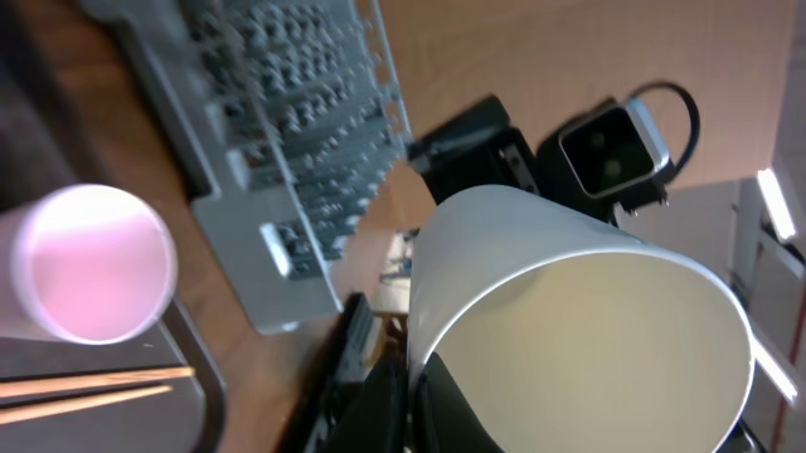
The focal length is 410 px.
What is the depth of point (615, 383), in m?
0.126
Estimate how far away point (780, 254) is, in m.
2.859
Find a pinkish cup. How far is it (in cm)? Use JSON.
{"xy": [88, 253], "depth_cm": 22.3}
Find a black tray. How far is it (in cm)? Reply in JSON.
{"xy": [171, 422], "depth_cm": 31.9}
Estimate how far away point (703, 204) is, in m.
3.140
